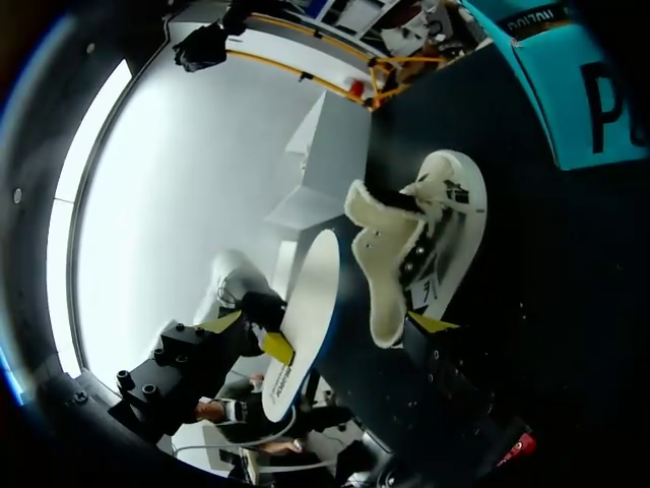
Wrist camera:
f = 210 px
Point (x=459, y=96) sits 24 centimetres from the camera.
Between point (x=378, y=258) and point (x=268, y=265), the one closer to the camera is point (x=378, y=258).
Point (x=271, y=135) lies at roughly 161 centimetres from the camera.
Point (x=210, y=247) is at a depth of 141 centimetres.
